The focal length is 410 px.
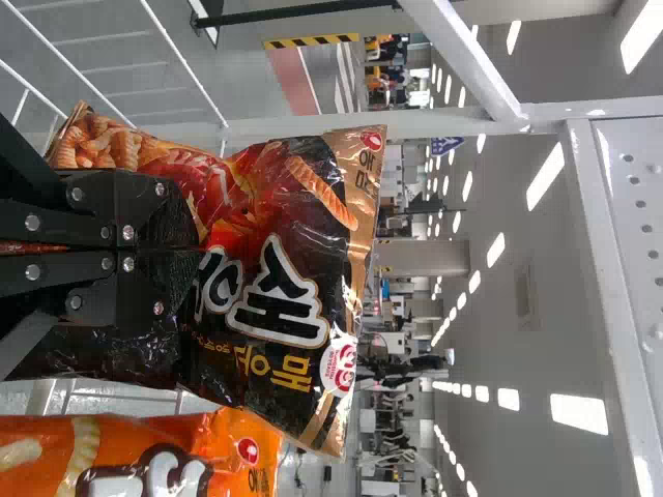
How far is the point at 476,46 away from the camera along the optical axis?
22.4 cm

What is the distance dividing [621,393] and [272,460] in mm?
189

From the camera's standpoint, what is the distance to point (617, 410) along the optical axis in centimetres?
20.6

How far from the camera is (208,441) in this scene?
0.21 metres

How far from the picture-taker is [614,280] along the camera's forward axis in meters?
0.23

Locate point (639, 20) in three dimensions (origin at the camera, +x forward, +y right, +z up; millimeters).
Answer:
(2590, 1937, 1448)

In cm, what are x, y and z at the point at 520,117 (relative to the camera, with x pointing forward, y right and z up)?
(26.7, 12.1, 8.5)

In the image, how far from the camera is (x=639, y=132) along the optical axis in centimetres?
25.7

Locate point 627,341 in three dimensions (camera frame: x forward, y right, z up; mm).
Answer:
(215, 155, -51)

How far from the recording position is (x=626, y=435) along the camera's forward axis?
201 mm

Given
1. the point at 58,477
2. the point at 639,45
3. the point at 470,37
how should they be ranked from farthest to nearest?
the point at 639,45 > the point at 470,37 > the point at 58,477

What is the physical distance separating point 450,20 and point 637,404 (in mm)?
216

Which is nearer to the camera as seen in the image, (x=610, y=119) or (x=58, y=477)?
(x=58, y=477)

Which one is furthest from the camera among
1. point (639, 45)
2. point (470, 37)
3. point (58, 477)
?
point (639, 45)

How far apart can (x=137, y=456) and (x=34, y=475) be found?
0.122ft

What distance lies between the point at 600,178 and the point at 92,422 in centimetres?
30.9

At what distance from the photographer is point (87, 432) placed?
180mm

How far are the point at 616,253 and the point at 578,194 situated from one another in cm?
4.3

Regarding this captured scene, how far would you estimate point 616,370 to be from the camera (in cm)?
21.0

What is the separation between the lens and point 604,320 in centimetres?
22.1

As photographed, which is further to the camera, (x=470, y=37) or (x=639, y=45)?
(x=639, y=45)

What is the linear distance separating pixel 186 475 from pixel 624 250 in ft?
0.86
